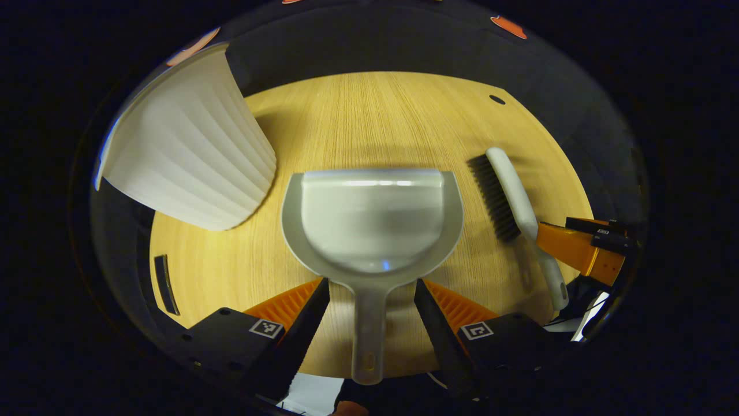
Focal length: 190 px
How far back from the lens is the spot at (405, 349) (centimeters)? 14.8 cm or so.
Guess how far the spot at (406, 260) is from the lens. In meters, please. Around 0.186 m.
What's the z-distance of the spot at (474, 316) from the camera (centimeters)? 8.2 cm from the camera.
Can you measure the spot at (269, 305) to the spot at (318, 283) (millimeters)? Just about 46 mm.
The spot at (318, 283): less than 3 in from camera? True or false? False
